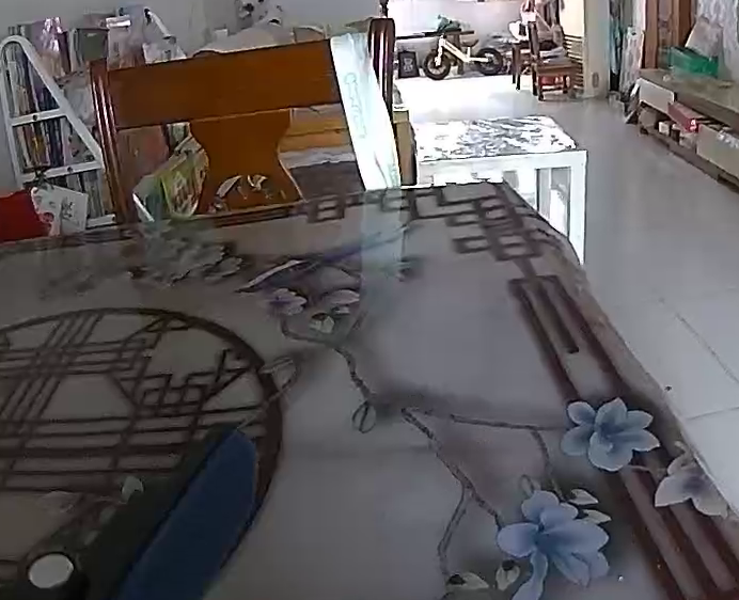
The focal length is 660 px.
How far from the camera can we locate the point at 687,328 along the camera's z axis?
175.5 centimetres

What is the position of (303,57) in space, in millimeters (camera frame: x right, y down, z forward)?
(-92, -301, 791)

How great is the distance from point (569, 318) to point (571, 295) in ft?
0.133

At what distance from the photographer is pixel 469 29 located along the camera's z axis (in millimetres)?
4887

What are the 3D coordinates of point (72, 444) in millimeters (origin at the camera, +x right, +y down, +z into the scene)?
(-211, 101, 418)

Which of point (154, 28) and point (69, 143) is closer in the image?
point (69, 143)

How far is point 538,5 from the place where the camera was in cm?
465.5

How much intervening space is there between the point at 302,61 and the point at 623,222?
2056 millimetres

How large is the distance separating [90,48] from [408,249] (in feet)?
3.760

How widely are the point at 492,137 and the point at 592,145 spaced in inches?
59.45

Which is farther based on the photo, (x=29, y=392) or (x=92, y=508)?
(x=29, y=392)

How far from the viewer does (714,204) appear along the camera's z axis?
256.7 centimetres

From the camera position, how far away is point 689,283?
6.544 feet

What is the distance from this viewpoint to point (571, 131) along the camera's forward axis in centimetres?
388.5

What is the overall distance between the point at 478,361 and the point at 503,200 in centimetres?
32.9

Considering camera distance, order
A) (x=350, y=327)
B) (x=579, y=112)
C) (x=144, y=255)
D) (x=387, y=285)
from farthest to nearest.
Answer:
(x=579, y=112)
(x=144, y=255)
(x=387, y=285)
(x=350, y=327)

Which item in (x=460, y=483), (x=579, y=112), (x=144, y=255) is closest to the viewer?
(x=460, y=483)

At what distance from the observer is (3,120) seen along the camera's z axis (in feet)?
3.732

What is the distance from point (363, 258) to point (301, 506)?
32.5 cm

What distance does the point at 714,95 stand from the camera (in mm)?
2853

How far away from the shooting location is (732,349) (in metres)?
1.622

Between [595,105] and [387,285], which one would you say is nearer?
[387,285]

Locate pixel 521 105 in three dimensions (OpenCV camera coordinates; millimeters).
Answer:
(1040, -1367, 4374)
